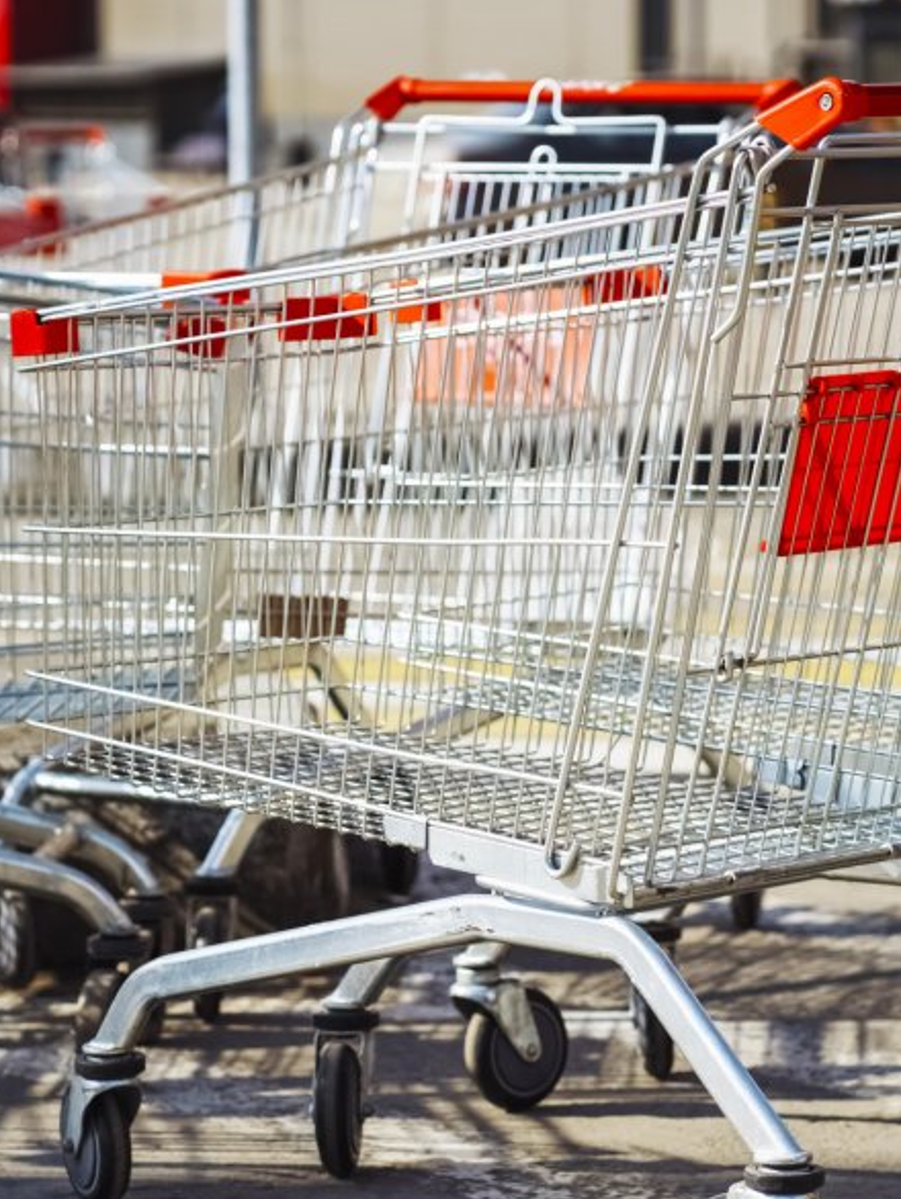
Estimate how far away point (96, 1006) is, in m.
5.42
